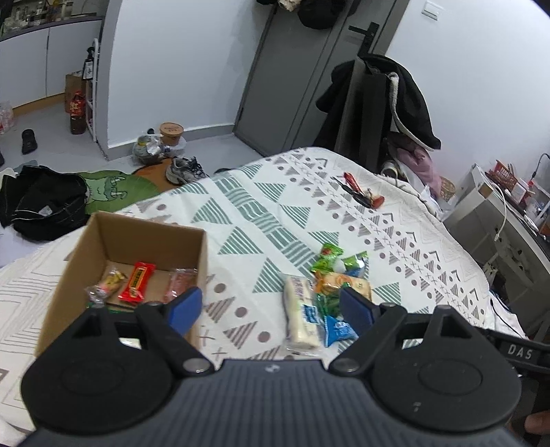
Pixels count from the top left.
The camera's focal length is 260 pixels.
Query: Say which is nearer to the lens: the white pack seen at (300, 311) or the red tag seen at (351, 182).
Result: the white pack
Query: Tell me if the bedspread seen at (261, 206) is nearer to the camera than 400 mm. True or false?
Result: false
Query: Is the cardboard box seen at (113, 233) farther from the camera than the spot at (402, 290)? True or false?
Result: false
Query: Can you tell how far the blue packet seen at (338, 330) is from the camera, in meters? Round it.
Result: 0.33 m
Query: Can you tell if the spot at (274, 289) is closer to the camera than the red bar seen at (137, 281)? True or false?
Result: false
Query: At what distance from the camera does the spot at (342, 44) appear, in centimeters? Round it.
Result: 104 cm
